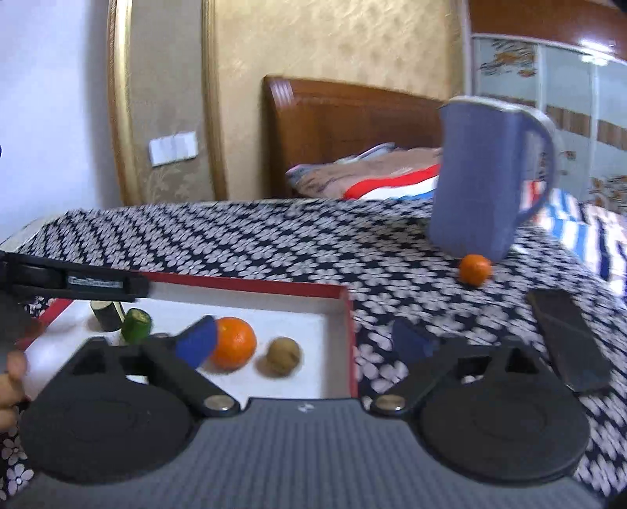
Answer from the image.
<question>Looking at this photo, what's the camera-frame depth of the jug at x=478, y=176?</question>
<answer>The jug at x=478, y=176 sits about 343 millimeters away.</answer>
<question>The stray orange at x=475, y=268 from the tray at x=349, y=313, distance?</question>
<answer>Around 186 millimeters.</answer>
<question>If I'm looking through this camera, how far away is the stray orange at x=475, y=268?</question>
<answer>Roughly 312 millimeters.</answer>
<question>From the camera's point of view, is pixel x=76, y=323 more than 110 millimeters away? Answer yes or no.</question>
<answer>yes</answer>
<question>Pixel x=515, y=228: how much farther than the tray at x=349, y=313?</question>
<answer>About 114 millimeters further away.</answer>
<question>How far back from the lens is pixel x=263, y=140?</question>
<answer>Looks like 1194 millimeters.</answer>
